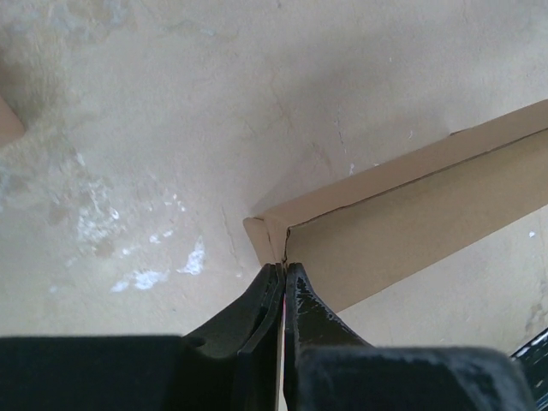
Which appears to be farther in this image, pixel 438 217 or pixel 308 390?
pixel 438 217

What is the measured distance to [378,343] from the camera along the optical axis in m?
0.308

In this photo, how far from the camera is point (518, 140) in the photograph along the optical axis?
181mm

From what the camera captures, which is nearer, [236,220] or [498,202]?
[498,202]

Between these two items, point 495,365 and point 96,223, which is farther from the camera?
point 96,223

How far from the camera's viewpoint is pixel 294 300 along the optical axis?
10.0cm

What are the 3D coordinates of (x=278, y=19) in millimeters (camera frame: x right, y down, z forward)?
(4, -130, 257)

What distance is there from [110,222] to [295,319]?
0.213 m

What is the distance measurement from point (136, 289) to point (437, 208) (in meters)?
0.212

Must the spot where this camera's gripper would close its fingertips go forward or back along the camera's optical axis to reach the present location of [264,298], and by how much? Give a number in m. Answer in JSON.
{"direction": "back", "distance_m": 0.047}

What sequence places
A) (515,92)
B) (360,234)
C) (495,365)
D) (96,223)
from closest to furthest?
(495,365) < (360,234) < (96,223) < (515,92)

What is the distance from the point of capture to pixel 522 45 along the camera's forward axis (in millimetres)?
284

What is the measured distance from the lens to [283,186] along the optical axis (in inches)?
10.85

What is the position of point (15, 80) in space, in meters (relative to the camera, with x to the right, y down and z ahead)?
(-0.160, -0.078, 0.243)

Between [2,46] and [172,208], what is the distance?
0.458 feet

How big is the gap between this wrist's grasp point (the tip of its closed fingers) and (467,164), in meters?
0.116

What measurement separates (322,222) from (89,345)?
0.141 meters

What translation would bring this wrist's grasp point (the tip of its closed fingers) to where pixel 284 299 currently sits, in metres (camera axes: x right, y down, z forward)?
(-0.002, 0.000, -0.043)

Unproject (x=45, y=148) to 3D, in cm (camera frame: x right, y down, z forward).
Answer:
(-14.8, -3.7, 25.1)

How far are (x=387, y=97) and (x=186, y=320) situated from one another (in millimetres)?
228

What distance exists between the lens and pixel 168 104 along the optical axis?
256mm

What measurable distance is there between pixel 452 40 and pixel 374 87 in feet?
0.244

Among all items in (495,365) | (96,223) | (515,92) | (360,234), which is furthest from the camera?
(515,92)

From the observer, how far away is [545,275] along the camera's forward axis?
32.2 cm

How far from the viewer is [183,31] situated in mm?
251

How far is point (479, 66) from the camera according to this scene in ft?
0.924

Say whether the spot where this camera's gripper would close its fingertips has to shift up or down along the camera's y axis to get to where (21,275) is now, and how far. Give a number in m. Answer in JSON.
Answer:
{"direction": "down", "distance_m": 0.021}
